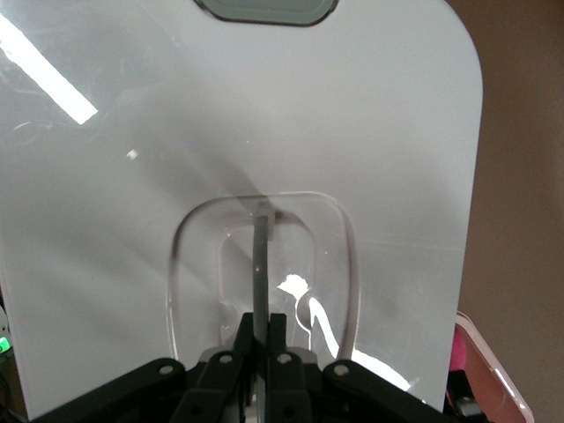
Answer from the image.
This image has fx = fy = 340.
Estimate how far from the lens the spot at pixel (140, 331) is. Report lengths in inches. Just the number.
7.3

What depth would a depth sensor at the camera report for the spot at pixel (260, 199) (inches)? Just the number.
7.0

distance from camera to the spot at pixel (411, 121) (inches)? Just the number.
6.8

what is distance of the spot at pixel (181, 267) to the camera
Report lengths in inches. Just the number.
7.2

